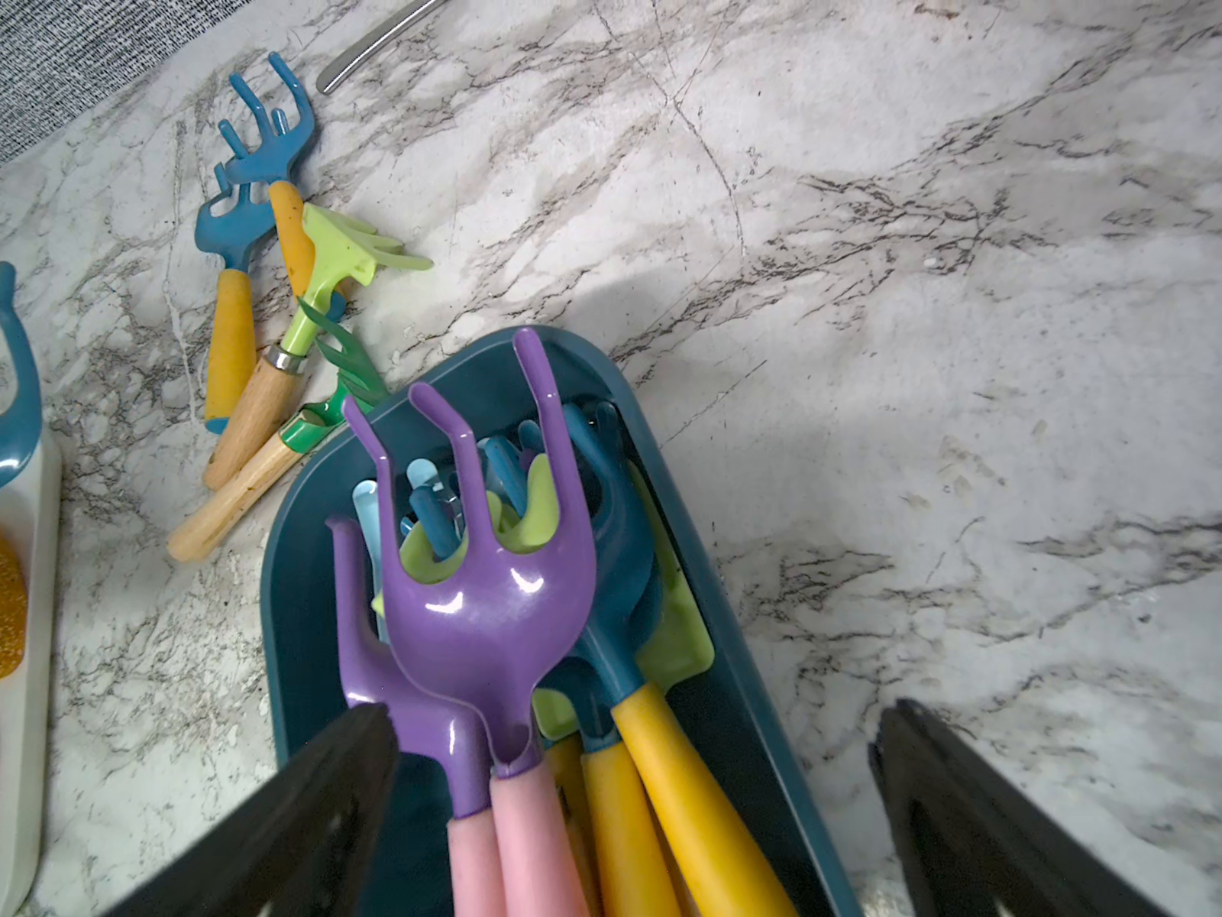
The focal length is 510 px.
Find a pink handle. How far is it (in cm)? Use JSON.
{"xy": [543, 886], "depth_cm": 13.7}
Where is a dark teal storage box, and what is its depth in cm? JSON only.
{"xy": [299, 638], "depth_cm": 19.8}
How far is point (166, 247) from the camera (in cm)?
41.5
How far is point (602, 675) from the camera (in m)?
0.172
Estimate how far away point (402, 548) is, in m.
0.180
